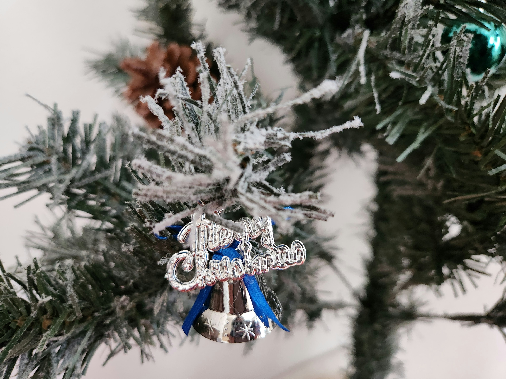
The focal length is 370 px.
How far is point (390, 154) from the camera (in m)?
0.21
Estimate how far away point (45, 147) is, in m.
0.16
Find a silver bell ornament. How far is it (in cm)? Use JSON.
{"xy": [230, 277], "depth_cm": 14.2}
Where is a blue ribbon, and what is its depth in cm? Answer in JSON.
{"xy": [248, 282], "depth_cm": 16.1}
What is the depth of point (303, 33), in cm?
19.2
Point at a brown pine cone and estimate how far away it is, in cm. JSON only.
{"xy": [150, 77], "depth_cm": 20.5}
